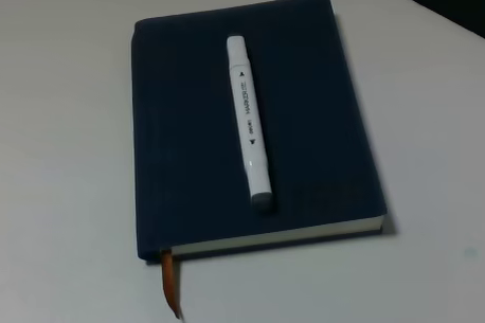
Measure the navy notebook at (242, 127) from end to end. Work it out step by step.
Real size: about 15.4 cm
Opposite edges: (135, 143), (358, 110)
Size in the image = sqrt((358 - 135)^2 + (143 - 110)^2) = 225 px
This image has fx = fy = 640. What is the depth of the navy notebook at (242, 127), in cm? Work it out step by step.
Distance from the camera = focal length * real size / size in the image = 640 * 15.4 / 225 = 43.8 cm
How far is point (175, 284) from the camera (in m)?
0.40
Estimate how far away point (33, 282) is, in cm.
40.5
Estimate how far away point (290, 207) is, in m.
0.40
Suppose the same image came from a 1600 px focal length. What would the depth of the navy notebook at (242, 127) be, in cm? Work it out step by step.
Distance from the camera = focal length * real size / size in the image = 1600 * 15.4 / 225 = 109.5 cm
